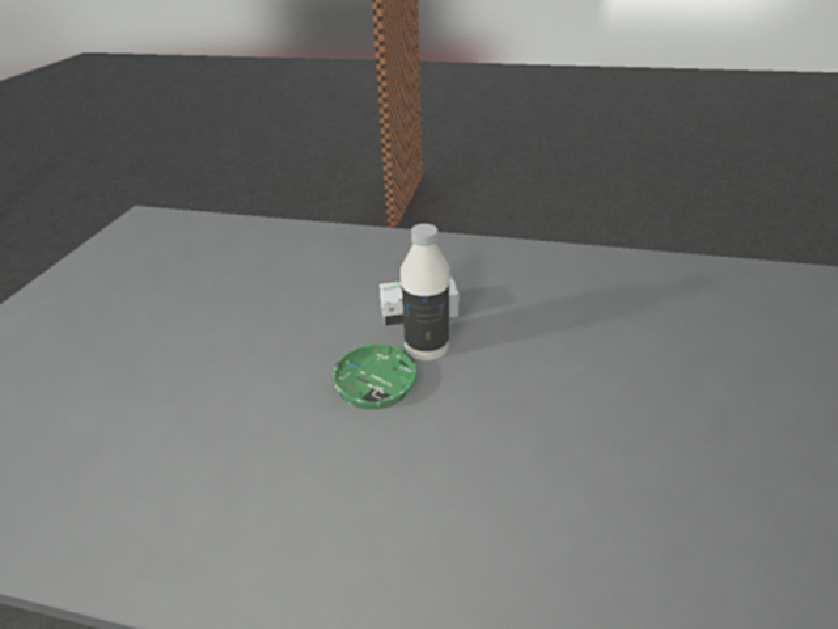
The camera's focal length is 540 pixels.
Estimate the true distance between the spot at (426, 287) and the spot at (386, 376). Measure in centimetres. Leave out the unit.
13
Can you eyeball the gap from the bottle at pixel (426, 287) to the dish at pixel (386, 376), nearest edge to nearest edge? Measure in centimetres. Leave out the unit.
1
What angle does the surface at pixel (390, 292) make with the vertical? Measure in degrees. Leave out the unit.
90
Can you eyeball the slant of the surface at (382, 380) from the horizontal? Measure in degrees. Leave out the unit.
0
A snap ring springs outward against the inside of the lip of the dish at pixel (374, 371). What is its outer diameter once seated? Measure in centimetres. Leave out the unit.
10
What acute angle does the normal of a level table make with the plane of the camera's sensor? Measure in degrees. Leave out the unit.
38
